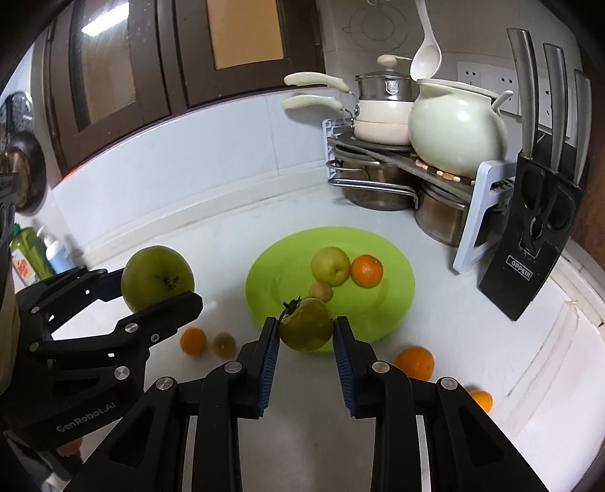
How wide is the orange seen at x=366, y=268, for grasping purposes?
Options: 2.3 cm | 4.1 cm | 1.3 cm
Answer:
4.1 cm
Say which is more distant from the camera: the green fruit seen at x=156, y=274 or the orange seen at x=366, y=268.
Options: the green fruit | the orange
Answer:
the orange
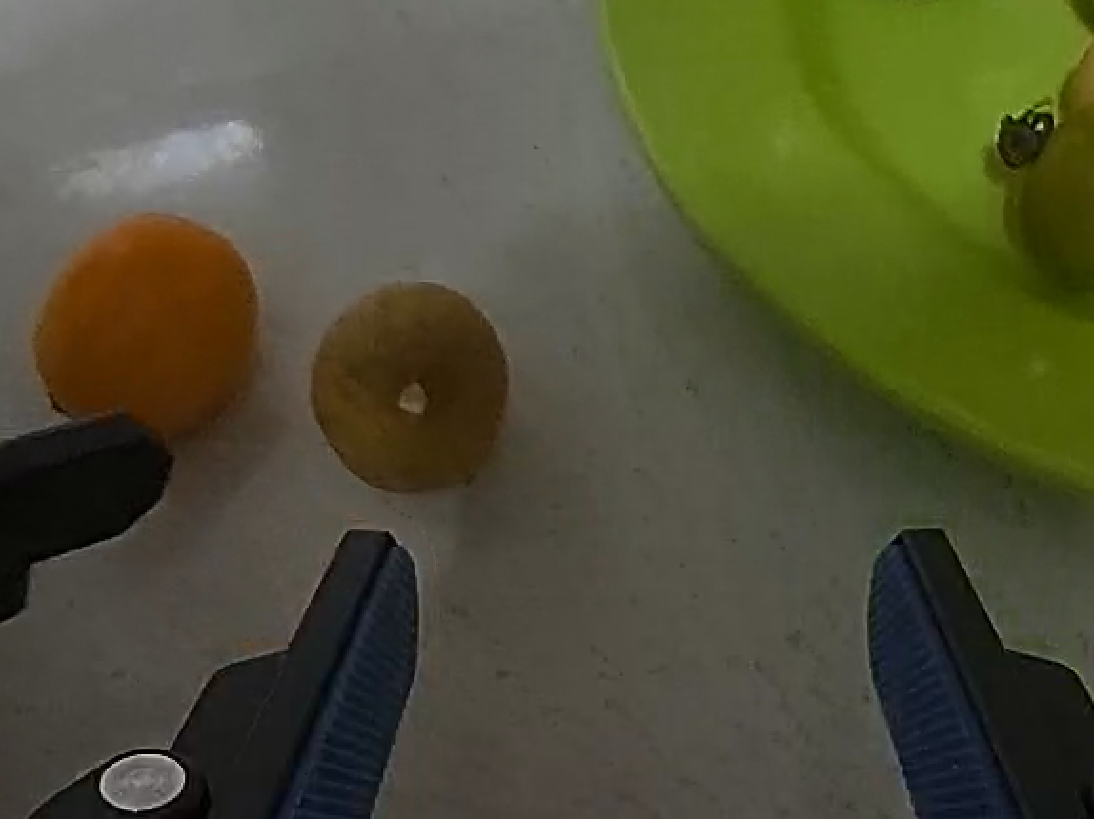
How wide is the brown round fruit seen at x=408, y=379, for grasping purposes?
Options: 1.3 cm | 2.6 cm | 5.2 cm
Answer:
2.6 cm
